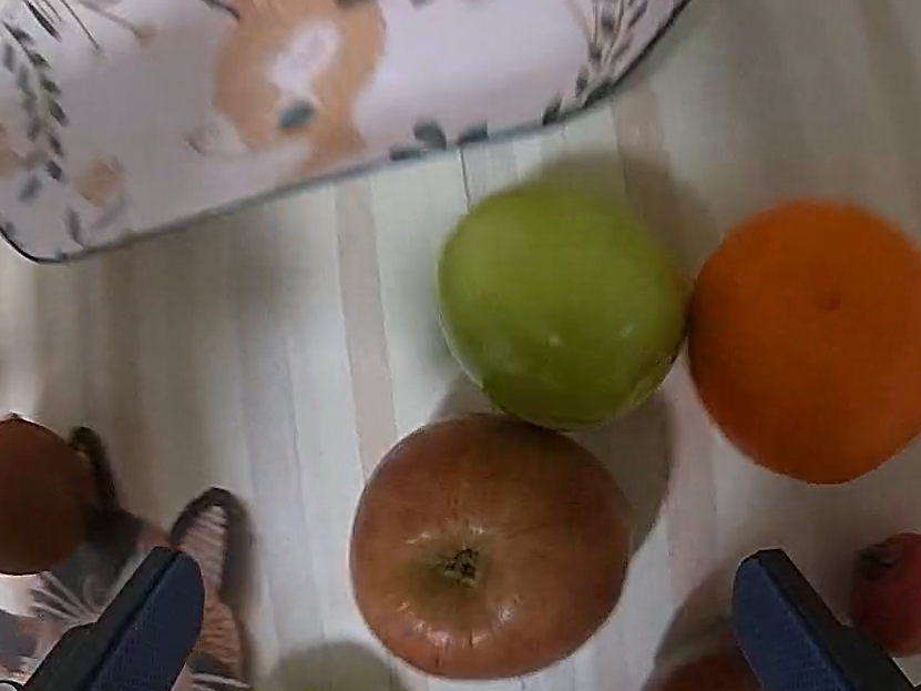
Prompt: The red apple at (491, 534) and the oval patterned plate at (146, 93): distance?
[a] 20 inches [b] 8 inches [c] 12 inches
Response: b

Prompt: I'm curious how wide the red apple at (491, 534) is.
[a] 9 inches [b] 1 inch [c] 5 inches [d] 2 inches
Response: d

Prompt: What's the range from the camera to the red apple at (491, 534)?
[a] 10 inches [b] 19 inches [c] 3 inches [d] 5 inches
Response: d

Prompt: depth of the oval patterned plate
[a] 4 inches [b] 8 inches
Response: b

